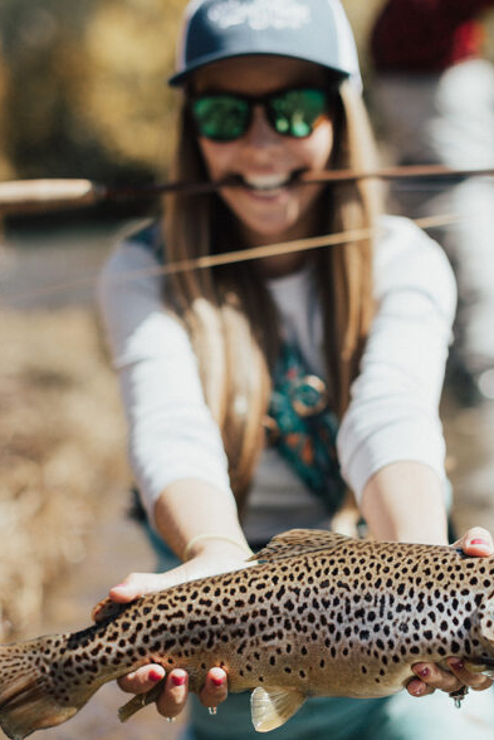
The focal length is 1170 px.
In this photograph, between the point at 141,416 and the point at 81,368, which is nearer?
the point at 141,416

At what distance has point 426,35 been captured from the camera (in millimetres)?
6267

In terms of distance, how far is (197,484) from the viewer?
8.29 feet

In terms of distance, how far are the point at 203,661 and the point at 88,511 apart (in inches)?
141

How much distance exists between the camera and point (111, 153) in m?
33.1

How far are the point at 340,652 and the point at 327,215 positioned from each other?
1.30m

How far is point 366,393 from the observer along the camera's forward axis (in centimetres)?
258

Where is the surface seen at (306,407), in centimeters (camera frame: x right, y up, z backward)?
(15, -9, -288)

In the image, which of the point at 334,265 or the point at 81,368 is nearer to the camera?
the point at 334,265

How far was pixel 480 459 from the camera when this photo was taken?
600 cm

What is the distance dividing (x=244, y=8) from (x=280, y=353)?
2.73 ft

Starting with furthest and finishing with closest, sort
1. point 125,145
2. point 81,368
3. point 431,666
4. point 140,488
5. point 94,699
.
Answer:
point 125,145
point 81,368
point 94,699
point 140,488
point 431,666

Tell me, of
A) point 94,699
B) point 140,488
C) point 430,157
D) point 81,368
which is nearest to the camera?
point 140,488

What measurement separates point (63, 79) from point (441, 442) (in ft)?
115

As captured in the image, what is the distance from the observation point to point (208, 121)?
2.88 metres

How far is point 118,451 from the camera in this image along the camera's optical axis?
6.87 metres

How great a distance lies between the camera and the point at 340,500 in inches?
114

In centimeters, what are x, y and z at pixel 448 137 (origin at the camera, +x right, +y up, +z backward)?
(112, 129, -652)

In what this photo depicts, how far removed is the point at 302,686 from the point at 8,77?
123 ft

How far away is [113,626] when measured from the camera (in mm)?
2187

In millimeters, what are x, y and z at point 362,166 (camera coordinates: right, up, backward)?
(291, 513, -2951)

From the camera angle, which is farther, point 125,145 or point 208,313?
point 125,145

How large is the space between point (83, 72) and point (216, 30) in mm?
33964
